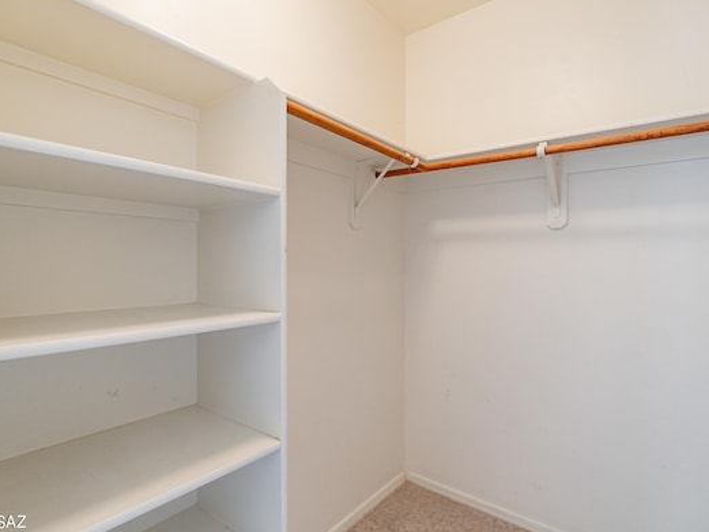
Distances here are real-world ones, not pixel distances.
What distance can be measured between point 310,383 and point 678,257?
1521mm

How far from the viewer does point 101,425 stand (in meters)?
0.97

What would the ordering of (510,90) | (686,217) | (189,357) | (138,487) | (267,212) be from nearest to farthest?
(138,487), (267,212), (189,357), (686,217), (510,90)

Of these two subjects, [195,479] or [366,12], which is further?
[366,12]

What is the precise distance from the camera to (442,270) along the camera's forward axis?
6.63 feet

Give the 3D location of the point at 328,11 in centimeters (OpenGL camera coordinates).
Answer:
(-12, 112, -162)

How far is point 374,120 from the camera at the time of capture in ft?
6.27

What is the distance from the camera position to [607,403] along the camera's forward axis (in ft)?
5.34

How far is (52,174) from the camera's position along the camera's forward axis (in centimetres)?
74

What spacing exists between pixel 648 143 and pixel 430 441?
1717 millimetres

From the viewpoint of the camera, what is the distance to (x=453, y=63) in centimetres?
196

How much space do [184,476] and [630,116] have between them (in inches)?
77.0

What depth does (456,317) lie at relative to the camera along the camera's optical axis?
198 centimetres

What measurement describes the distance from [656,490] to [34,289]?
2.22m

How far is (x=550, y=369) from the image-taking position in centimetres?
175

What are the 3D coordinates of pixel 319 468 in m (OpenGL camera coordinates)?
(-0.16, -0.88, -1.65)

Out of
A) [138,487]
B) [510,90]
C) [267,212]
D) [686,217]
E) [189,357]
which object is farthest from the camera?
[510,90]

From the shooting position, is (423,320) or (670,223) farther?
(423,320)

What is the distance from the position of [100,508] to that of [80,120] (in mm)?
874

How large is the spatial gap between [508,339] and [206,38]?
175cm

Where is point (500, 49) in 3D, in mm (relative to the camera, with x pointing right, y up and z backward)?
(704, 1054, -1831)

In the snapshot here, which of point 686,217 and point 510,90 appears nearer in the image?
point 686,217

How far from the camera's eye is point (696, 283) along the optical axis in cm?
145
